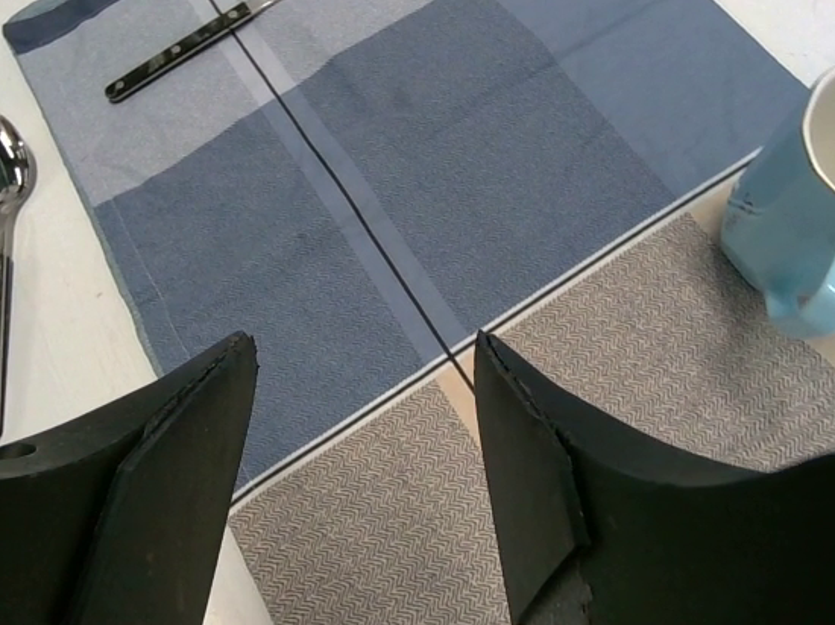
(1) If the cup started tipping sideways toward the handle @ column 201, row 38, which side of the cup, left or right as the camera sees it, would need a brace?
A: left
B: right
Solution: A
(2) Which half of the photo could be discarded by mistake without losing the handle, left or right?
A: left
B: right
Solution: B
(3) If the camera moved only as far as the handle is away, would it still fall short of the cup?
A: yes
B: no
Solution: B
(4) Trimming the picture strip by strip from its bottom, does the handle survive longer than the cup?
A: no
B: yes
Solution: B
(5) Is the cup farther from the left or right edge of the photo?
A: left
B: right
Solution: A
